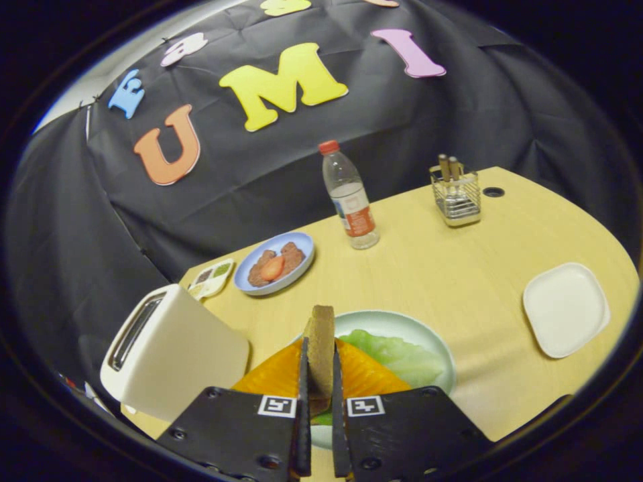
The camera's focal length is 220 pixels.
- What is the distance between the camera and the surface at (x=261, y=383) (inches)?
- 3.1 in
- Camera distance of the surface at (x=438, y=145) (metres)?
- 0.582 m
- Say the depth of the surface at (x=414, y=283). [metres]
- 0.295 m
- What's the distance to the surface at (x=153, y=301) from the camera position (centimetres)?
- 22.4 cm
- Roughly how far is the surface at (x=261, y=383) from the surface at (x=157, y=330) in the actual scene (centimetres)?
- 15.9 cm
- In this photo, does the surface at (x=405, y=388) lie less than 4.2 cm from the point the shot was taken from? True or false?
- false
